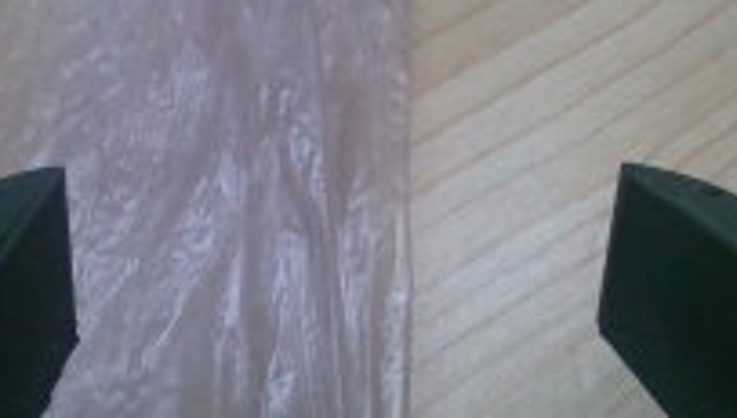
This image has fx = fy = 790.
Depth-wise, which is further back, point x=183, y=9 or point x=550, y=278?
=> point x=183, y=9
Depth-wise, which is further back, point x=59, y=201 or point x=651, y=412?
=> point x=651, y=412
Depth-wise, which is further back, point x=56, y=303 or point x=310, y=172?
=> point x=310, y=172
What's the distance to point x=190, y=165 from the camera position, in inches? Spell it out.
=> six inches
